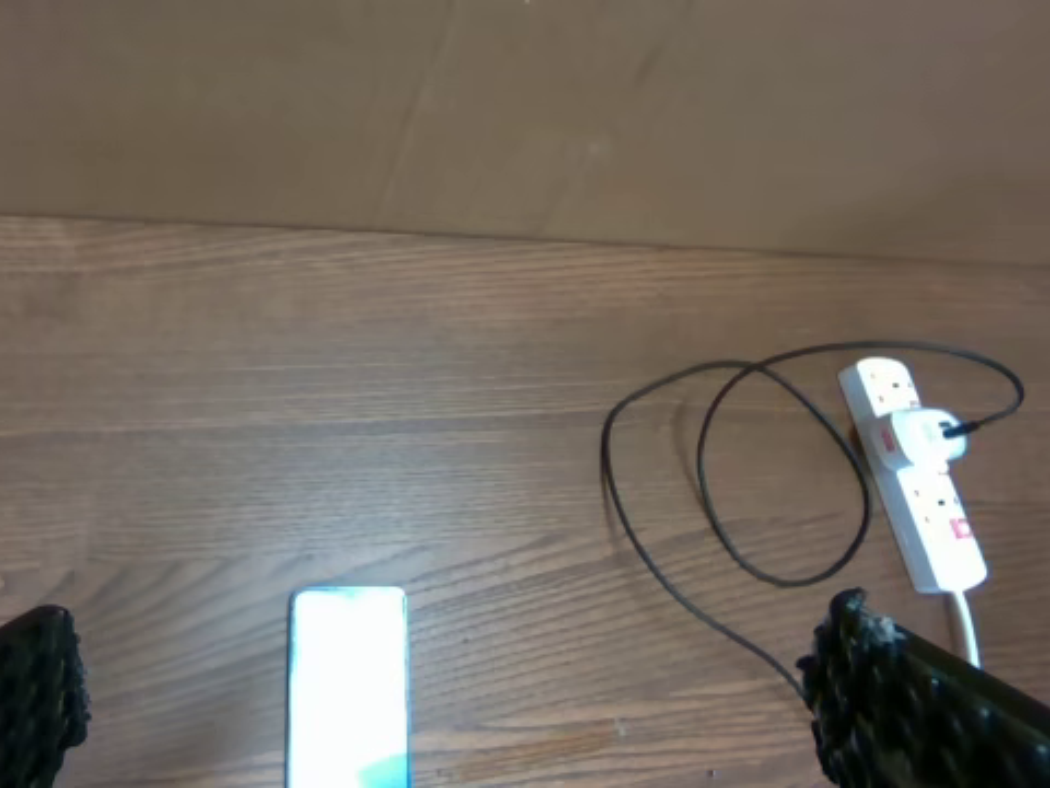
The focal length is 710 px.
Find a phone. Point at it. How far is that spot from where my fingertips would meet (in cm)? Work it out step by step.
Where the fingertips would meet: at (419, 647), depth ≈ 9.5 cm
Phone: at (348, 633), depth ≈ 45.9 cm
Ahead = object depth − fingertip depth = 45.9 − 9.5 = 36.4 cm
Right of the fingertips ≈ -4.9 cm
Down from the fingertips ≈ 12.0 cm
Straight-line distance = √(ahead² + right² + down²) = √(36.4² + (-4.9)² + 12.0²) = 38.6 cm
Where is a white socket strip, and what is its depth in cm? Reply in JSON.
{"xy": [946, 568], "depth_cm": 58.9}
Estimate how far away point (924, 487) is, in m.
0.61
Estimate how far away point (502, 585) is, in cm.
50.7
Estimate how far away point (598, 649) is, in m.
0.51
